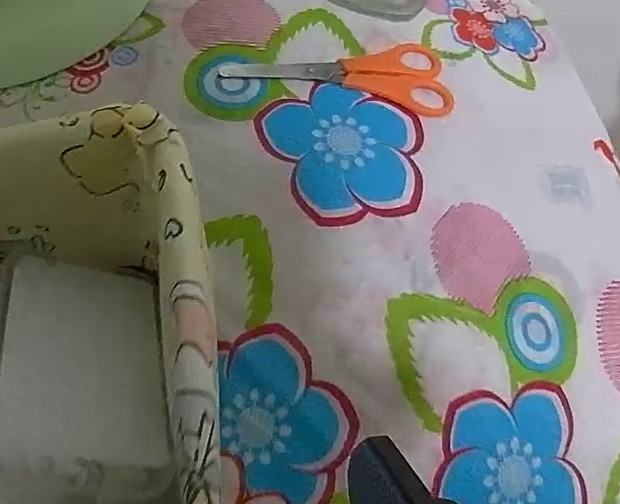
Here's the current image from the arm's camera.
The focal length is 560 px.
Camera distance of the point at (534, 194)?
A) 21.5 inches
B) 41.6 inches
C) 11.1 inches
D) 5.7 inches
C) 11.1 inches
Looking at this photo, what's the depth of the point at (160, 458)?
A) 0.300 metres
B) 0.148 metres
B) 0.148 metres
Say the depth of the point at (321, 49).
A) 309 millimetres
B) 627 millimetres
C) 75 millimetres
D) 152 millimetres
A) 309 millimetres
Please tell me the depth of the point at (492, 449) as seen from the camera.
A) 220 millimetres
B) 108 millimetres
A) 220 millimetres
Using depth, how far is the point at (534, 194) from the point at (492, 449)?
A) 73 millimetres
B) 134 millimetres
B) 134 millimetres
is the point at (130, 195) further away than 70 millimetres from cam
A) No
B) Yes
B) Yes
